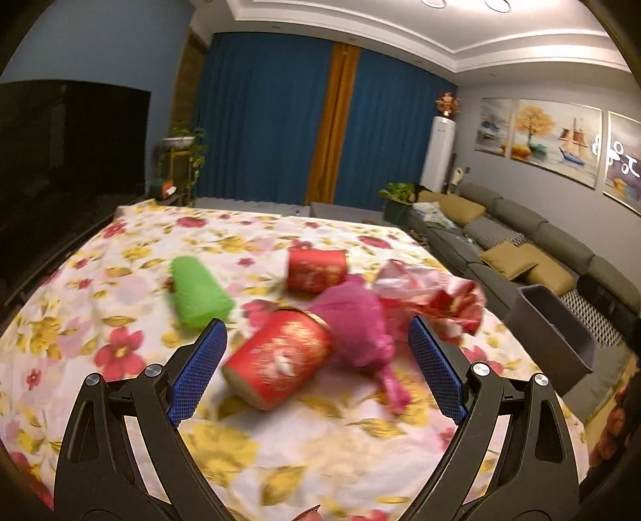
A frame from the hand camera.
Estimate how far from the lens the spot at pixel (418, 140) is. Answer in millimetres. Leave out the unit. 3032
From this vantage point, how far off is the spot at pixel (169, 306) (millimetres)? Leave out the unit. 257
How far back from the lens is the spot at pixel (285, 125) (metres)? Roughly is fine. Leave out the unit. 2.80
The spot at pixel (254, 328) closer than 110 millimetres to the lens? No
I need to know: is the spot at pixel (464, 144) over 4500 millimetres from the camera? No
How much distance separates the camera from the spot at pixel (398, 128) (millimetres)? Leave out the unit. 2942
